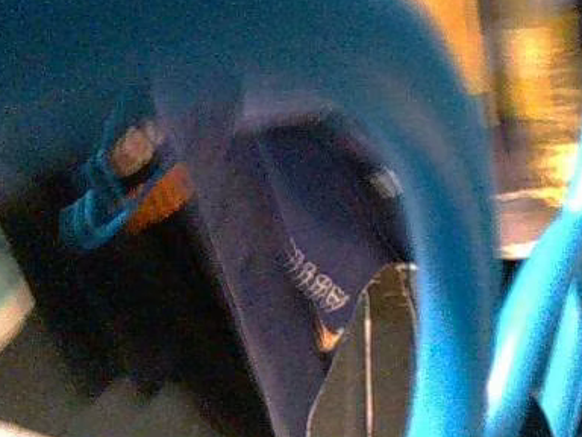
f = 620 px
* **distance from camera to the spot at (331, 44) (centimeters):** 6.2
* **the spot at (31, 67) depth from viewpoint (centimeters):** 6.1
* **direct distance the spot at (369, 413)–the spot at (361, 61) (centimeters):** 4.1
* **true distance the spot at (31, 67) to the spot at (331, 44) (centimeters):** 2.9
